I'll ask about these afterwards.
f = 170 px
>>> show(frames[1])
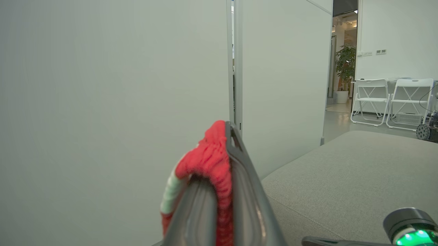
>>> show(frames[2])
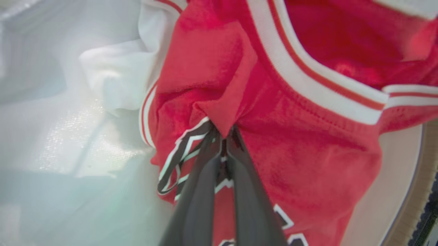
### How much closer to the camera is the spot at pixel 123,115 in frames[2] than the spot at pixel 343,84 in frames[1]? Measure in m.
4.161 m

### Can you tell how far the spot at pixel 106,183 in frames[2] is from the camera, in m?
0.132 m

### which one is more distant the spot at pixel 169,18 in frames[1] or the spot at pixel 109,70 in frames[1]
The spot at pixel 169,18 in frames[1]

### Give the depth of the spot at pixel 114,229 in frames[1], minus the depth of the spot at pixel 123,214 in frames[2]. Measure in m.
0.419 m

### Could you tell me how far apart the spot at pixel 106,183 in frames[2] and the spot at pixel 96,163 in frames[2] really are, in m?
0.019 m

